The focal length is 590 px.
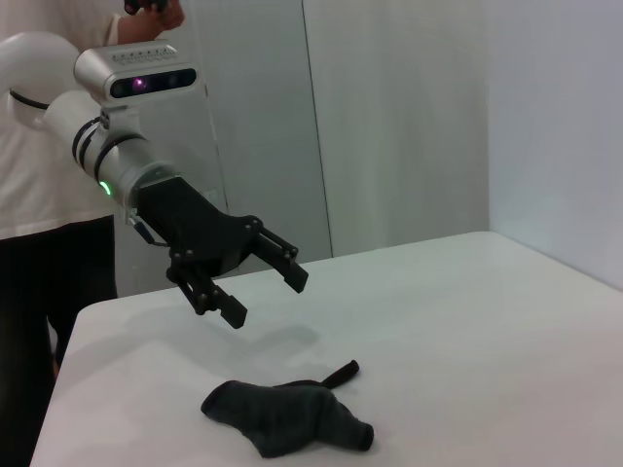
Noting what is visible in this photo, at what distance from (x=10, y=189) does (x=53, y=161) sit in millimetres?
91

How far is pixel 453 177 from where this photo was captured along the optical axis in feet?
3.860

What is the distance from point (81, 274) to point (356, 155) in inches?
29.51

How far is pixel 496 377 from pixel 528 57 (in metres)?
0.405

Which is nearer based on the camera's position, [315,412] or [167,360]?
[315,412]

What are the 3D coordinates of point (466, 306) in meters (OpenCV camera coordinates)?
(0.161, 0.078, 0.641)

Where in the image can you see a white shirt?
[39,196]

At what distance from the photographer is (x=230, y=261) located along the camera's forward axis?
51.4 cm

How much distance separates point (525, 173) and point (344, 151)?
3.053 feet

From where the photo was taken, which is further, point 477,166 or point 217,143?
point 217,143

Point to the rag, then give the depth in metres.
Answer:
(286, 418), 0.444 metres

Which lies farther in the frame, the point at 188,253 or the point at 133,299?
the point at 133,299

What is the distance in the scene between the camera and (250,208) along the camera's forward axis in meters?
1.830

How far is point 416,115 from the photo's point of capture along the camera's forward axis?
1264 millimetres

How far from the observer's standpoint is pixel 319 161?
181.3cm

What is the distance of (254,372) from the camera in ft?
1.825

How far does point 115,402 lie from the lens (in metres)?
0.532

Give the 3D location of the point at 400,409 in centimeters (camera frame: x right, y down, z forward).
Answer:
(6.7, 14.1, 47.9)

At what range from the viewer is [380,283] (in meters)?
0.719
